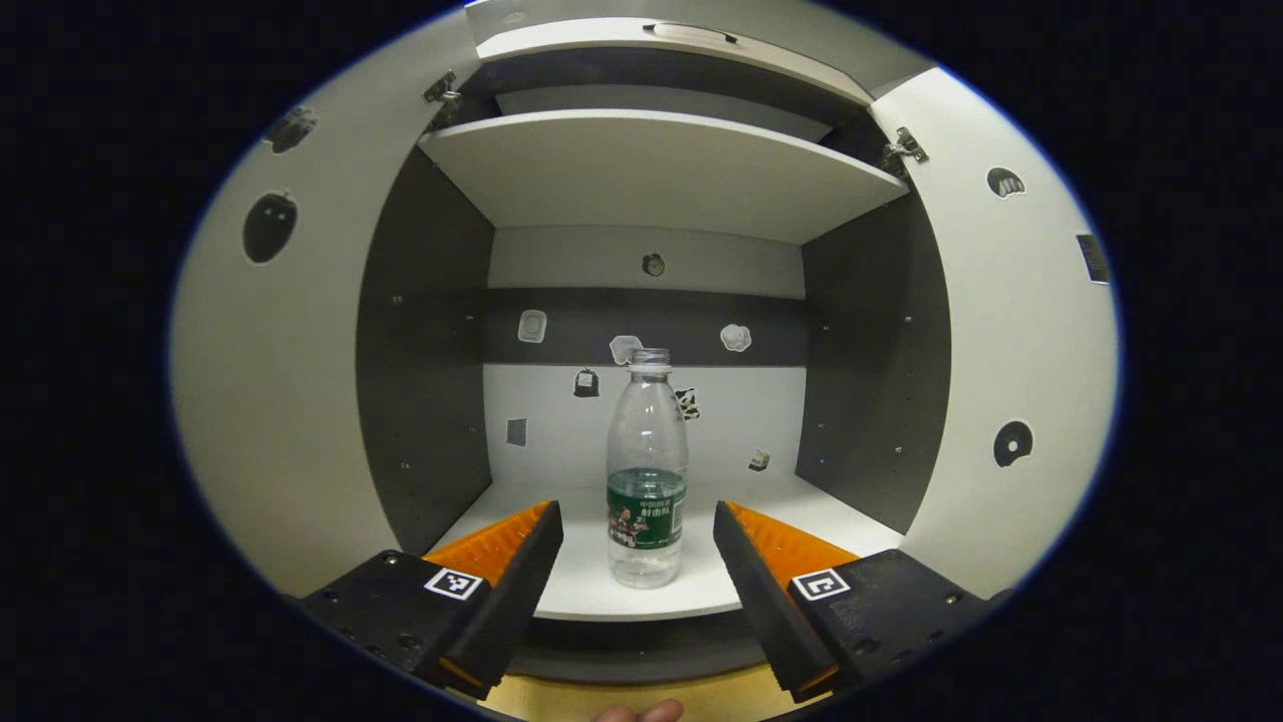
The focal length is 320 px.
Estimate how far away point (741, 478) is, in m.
0.456
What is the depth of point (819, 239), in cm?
40.4
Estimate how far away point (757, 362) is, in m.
0.447
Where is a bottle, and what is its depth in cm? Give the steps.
Pixel: (648, 427)
Edges: (607, 466), (685, 470)
Size in the image = √((685 - 607)² + (470 - 466)²) = 78 px
Physical size ≈ 5.5 cm
Distance from the camera = focal length · physical size / size in the image = 320 · 5.5 / 78 = 22.6 cm
